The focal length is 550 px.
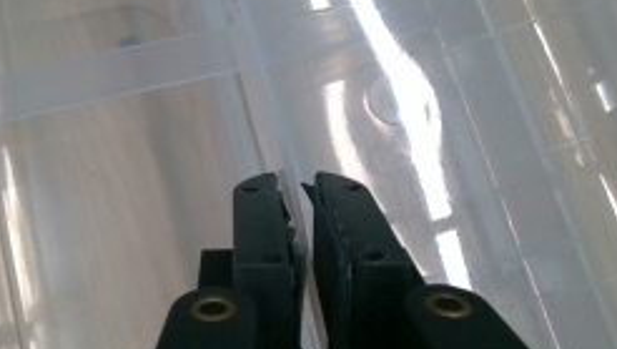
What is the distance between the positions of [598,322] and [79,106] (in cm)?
29.8

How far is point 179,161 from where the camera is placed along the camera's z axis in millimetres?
290

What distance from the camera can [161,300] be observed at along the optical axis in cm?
27.0

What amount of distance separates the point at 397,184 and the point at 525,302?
0.088m

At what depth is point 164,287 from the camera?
0.892 ft

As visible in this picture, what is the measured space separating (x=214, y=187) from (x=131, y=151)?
4.9 centimetres

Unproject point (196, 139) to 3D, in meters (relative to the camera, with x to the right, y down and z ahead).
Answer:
(-0.062, -0.019, 0.295)

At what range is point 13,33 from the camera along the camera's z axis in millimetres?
294

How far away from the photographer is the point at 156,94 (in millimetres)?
298

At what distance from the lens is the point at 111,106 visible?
29.2cm

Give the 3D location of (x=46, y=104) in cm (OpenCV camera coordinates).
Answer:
(-14.3, -3.8, 28.4)

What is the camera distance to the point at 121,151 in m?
0.286

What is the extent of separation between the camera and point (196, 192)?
0.944 ft

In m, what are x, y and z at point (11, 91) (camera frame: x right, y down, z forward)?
(-0.163, -0.046, 0.283)

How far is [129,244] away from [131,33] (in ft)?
0.399

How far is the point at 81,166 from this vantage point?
0.919 feet
